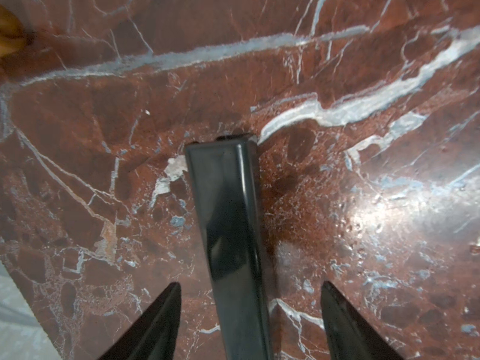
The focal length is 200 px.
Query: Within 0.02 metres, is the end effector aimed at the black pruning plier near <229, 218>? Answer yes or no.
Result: No
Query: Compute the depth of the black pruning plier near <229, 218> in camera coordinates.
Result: 0.081 metres
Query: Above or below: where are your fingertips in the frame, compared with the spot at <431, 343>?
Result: Above
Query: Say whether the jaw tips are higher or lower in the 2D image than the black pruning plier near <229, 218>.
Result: Lower
